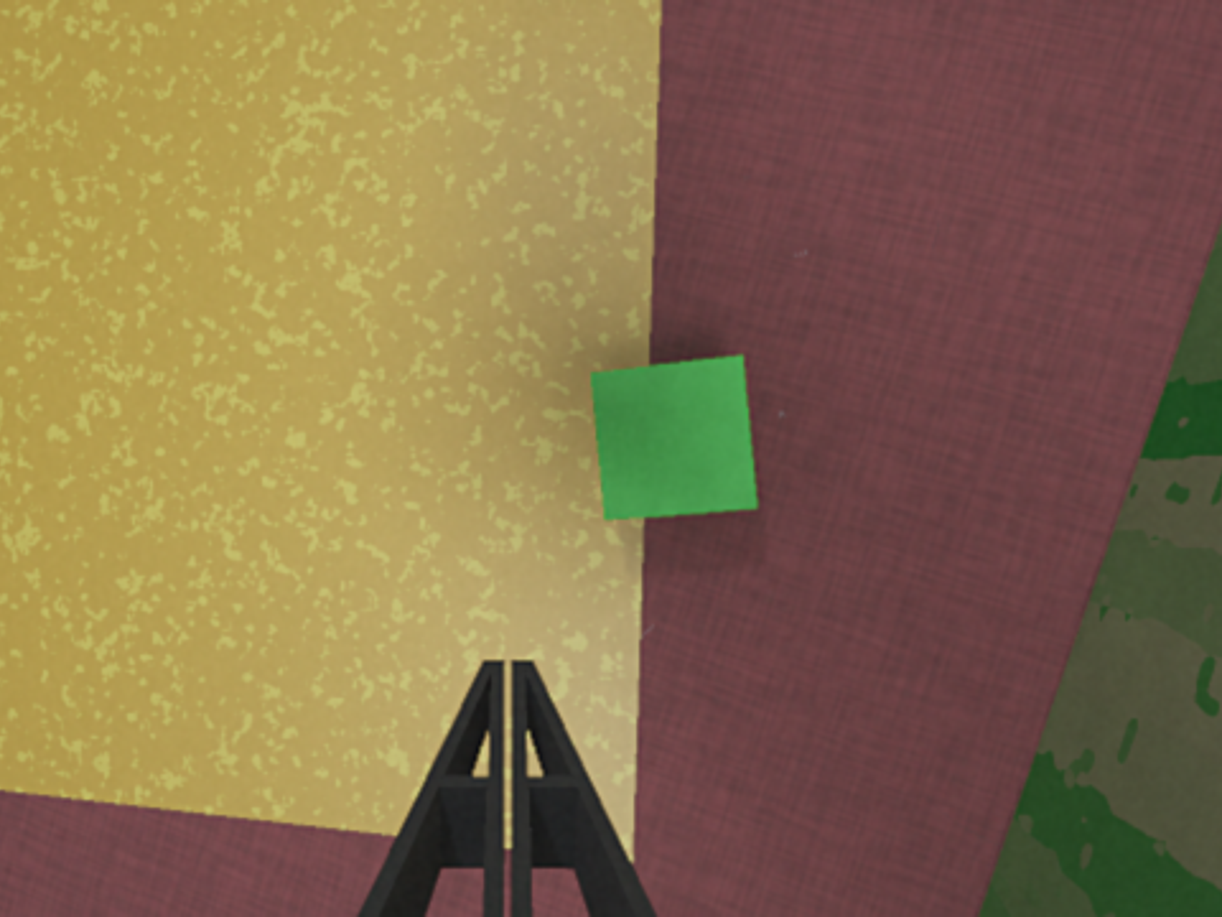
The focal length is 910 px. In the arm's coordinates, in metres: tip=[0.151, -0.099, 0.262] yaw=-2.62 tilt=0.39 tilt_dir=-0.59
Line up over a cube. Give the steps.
Cube: pixel (673, 439)
Where the gripper would land: (605, 549)
Offset right in the image ≈ 0.023 m
Offset up in the image ≈ 0.035 m
Image right, in the arm's axes = (cos(yaw), sin(yaw)) = (cos(-2.62), sin(-2.62)) = (-0.867, -0.498)
Image up, in the arm's axes = (-sin(yaw), cos(yaw)) = (0.498, -0.867)
Move = offset right * image right + offset up * image up = 0.023 * (-0.867, -0.498) + 0.035 * (0.498, -0.867) = (-0.003, -0.042) m
New position = tip + move = (0.151, -0.099) + (-0.003, -0.042) = (0.148, -0.141) m
Length of the move = sqrt((-0.003)^2 + (-0.042)^2) = 0.042 m
Lined up to begin with (within 0.02 m)? 0.042 >= 0.02, so no
